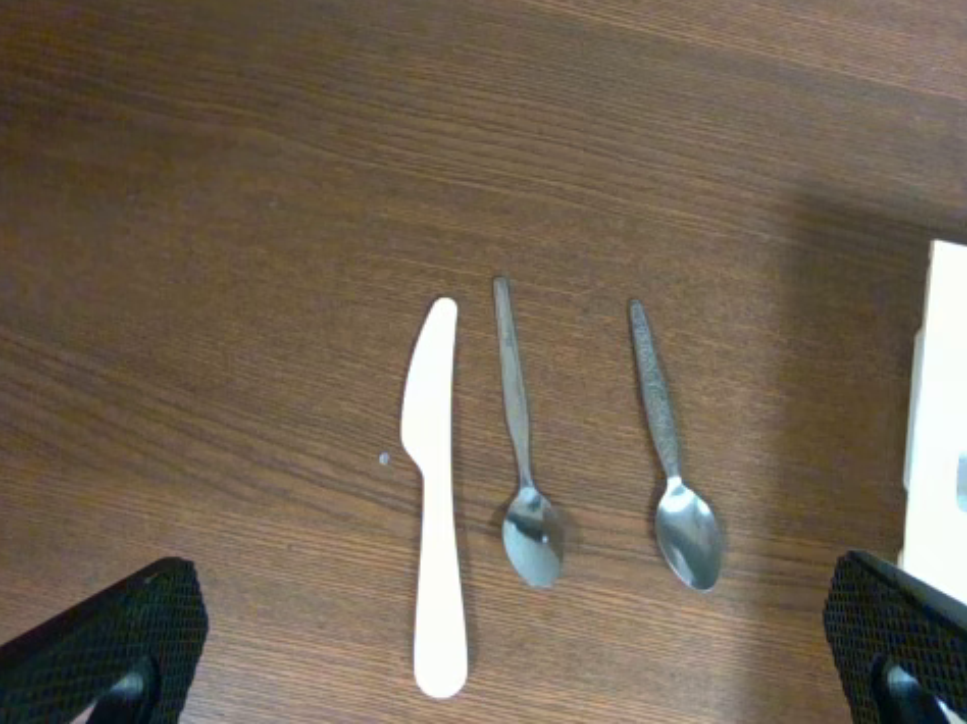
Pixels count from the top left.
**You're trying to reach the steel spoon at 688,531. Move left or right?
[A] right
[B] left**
[A] right

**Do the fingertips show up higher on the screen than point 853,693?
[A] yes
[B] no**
[A] yes

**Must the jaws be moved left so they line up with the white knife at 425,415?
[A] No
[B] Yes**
[B] Yes

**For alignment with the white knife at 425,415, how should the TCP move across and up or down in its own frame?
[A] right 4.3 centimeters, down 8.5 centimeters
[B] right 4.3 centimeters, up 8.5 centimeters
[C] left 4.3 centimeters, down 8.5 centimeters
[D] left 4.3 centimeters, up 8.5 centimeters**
[C] left 4.3 centimeters, down 8.5 centimeters

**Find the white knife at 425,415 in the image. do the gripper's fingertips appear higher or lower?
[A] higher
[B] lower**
[B] lower

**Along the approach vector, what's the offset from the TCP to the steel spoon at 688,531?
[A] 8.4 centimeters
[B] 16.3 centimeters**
[B] 16.3 centimeters

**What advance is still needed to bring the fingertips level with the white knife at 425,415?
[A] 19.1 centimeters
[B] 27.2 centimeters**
[A] 19.1 centimeters

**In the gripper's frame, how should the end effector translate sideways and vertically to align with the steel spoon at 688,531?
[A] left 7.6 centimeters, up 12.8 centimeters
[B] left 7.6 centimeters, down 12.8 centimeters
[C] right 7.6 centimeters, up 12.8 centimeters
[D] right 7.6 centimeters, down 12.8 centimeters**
[D] right 7.6 centimeters, down 12.8 centimeters

